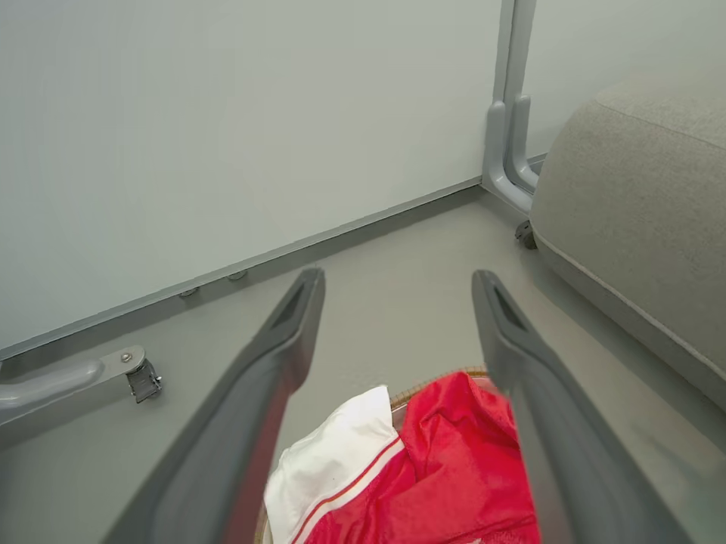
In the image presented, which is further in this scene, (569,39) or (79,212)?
(569,39)

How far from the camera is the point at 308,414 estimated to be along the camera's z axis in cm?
53.6

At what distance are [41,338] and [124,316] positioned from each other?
0.130 metres

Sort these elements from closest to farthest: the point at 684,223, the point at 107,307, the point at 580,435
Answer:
the point at 580,435 → the point at 684,223 → the point at 107,307

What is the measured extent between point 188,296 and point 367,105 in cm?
48.9

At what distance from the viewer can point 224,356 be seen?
0.628m

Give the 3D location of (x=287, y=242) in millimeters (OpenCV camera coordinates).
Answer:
(-136, -57, 695)

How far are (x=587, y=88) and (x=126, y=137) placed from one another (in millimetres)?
892

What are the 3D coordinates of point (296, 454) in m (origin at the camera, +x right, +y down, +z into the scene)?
(-0.059, 0.167, 0.346)

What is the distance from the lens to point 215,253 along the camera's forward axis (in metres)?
0.646

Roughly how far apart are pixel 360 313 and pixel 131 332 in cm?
41.3

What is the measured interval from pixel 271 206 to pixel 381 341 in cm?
29.2

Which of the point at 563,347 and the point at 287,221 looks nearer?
the point at 563,347

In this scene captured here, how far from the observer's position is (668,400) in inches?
18.73

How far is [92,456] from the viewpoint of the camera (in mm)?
535

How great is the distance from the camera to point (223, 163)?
1.835 feet

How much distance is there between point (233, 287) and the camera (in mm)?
739

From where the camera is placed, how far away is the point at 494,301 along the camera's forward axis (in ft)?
0.287

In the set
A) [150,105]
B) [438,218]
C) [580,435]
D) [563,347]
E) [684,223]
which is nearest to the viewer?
[580,435]

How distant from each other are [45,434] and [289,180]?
53.5cm

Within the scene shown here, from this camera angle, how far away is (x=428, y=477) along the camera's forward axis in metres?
0.321

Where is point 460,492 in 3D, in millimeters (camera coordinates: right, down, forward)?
(82, 183, 304)

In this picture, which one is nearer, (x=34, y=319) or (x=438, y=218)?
(x=34, y=319)
